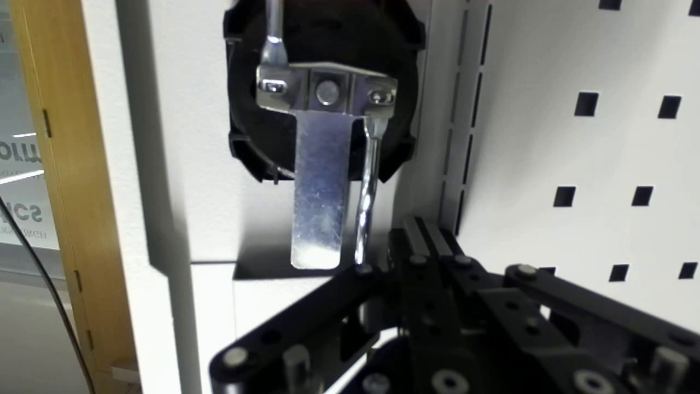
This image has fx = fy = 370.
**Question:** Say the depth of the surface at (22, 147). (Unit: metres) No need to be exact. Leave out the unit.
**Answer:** 1.6

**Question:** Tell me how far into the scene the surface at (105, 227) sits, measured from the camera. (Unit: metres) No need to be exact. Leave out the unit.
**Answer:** 1.5

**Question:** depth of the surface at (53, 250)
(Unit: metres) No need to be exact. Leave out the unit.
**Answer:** 1.7

